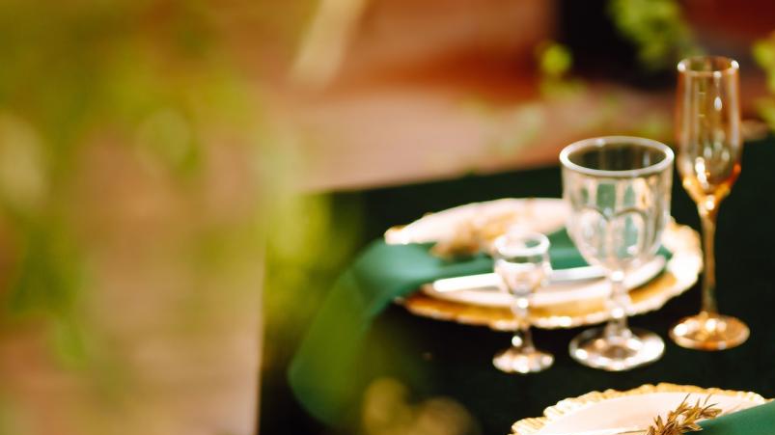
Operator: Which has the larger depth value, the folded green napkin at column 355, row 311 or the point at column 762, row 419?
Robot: The folded green napkin at column 355, row 311.
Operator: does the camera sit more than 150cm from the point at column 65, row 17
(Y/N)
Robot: N.
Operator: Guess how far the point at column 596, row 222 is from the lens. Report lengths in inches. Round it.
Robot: 63in from the camera.
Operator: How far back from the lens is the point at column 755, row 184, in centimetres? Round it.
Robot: Looks like 207cm.
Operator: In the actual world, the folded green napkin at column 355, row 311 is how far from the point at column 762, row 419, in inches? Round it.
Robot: approx 18in
